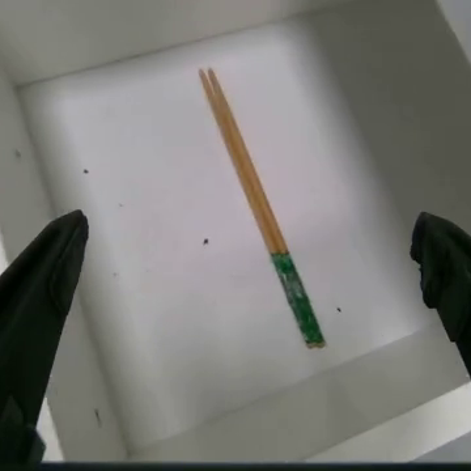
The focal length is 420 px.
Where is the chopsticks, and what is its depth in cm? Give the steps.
Pixel: (262, 208)
Edge pixels: (204, 69), (317, 347)
Size in the image = sqrt((317 - 204)**2 + (347 - 69)**2) = 300 px
Real size ~ 24.4 cm
Distance from the camera = focal length * real size / size in the image = 420 * 24.4 / 300 = 34.2 cm
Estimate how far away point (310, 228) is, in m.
0.337
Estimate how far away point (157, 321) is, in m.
0.311
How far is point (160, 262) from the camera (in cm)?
32.0
